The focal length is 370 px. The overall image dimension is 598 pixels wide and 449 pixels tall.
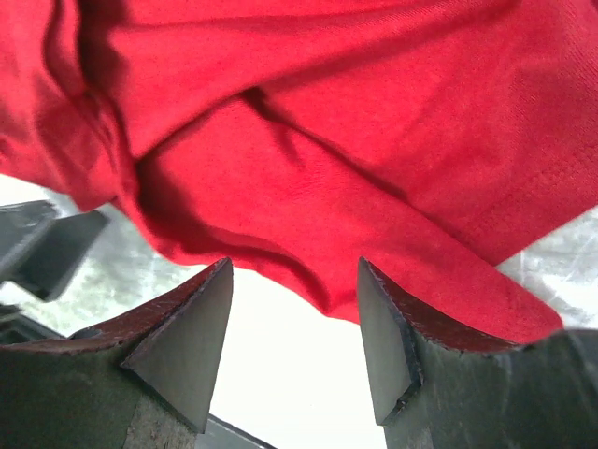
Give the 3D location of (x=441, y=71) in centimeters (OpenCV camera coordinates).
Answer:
(5.5, -6.2, 14.9)

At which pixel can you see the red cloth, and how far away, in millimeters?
[327, 140], 186 millimeters

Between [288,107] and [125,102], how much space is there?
109 millimetres

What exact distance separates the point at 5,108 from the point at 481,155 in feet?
1.18

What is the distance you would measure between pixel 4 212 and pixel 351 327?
0.696 ft

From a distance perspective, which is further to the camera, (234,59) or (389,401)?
(234,59)

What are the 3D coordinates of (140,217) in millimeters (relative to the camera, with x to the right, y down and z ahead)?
(-105, -3, 231)

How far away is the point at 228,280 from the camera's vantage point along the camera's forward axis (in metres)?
0.14

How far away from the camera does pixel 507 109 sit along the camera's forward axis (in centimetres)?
14.6

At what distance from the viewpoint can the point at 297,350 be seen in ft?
0.82

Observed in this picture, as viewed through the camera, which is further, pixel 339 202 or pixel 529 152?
pixel 339 202

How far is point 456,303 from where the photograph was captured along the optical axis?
181 millimetres

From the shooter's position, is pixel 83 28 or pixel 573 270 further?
pixel 83 28

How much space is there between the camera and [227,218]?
0.748 ft

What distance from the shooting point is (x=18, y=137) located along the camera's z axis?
0.30 m

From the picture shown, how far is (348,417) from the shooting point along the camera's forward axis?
0.25 m

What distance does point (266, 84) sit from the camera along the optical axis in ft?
0.61

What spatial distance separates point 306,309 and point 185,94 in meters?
0.15
